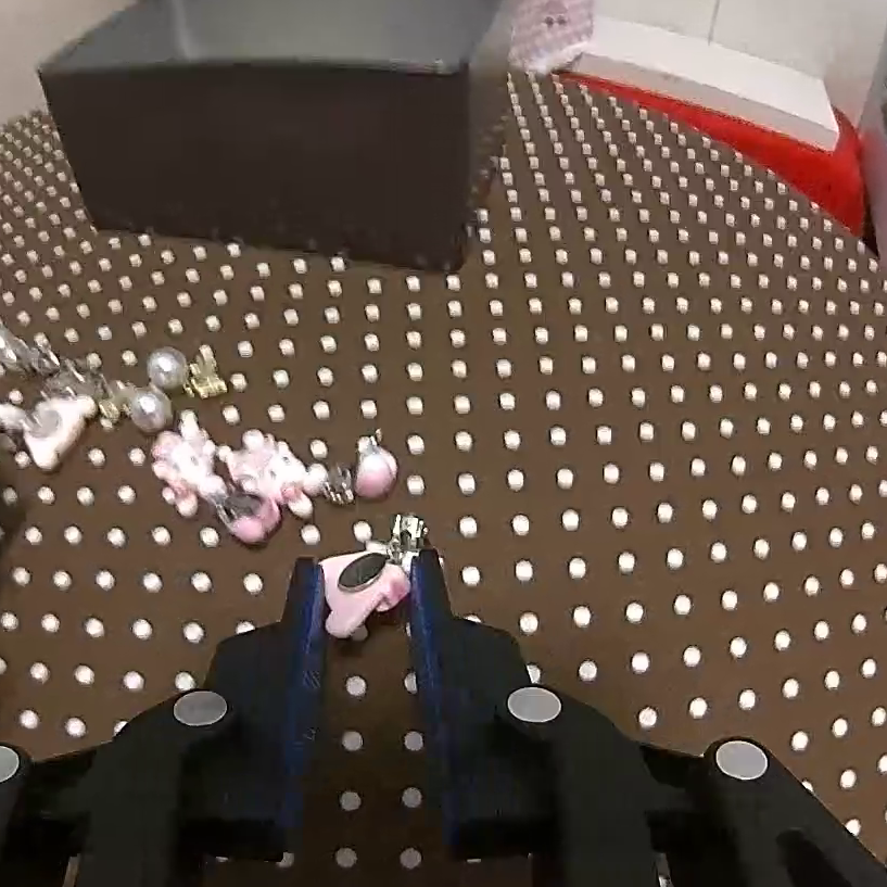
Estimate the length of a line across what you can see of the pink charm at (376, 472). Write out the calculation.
Real span ≈ 1.6 cm
Edges: (376, 431), (376, 498)
Span in the image = 498 − 431 = 67 px
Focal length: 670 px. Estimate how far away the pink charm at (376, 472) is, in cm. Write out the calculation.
Distance from the camera = focal length × real span ÷ span in the image = 670 × 1.6 ÷ 67 = 16.0 cm
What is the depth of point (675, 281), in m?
0.199
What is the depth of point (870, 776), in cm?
9.9
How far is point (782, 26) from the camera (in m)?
1.036
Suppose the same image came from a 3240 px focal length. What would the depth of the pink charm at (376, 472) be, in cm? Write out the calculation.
Distance from the camera = focal length × real span ÷ span in the image = 3240 × 1.6 ÷ 67 = 77.4 cm
